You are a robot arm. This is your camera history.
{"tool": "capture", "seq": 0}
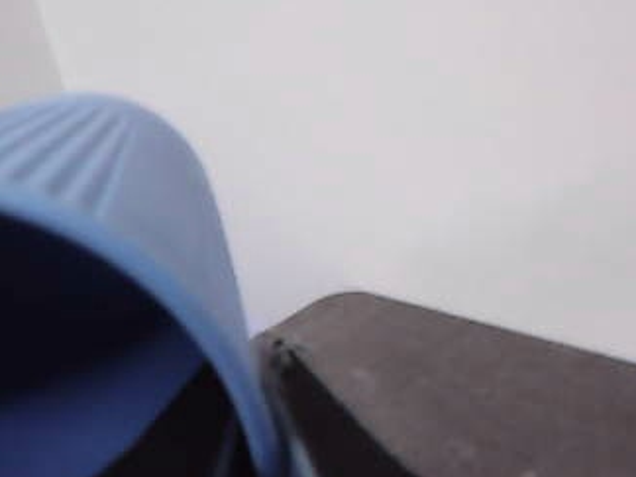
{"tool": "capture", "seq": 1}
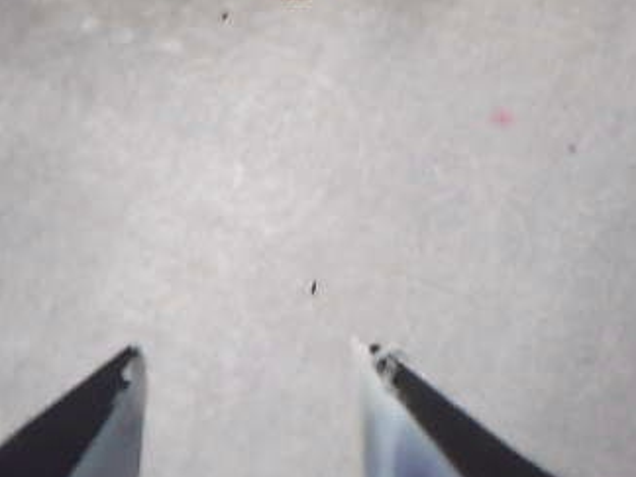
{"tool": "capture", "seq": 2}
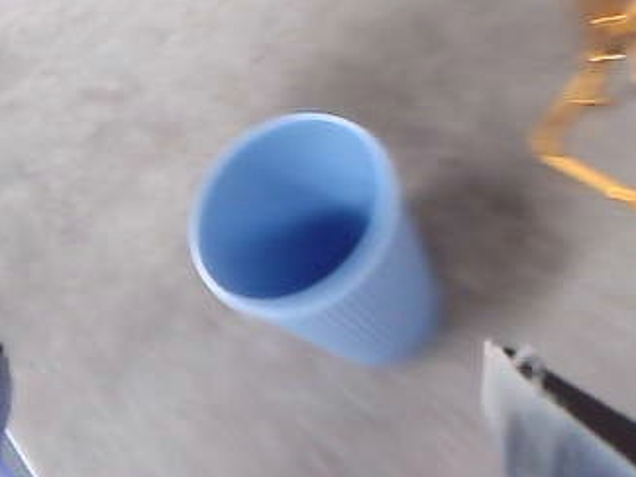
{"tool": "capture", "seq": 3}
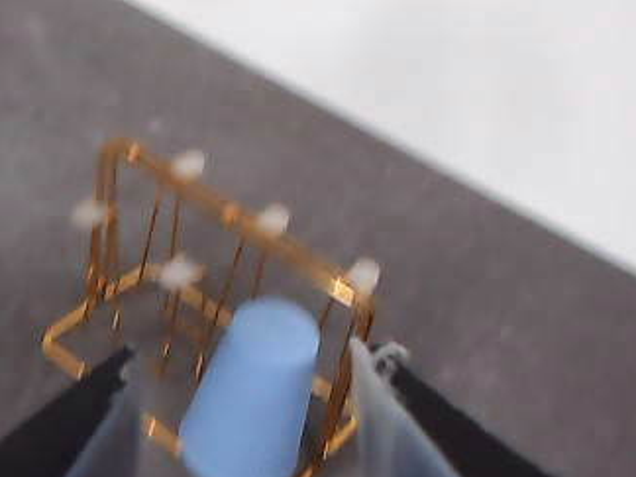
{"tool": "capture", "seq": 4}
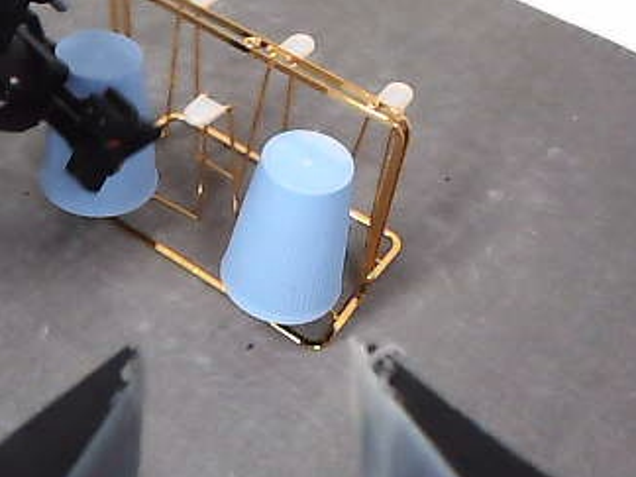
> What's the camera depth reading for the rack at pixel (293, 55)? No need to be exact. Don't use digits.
fifty-five centimetres
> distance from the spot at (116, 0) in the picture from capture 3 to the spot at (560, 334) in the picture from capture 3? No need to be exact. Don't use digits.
sixty-seven centimetres
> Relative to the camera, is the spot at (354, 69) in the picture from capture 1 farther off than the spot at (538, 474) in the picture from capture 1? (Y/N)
Y
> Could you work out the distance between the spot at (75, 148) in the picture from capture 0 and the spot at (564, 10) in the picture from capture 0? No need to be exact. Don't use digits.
seventy-two centimetres
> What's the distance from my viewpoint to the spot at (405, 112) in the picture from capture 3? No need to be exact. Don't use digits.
ninety-eight centimetres
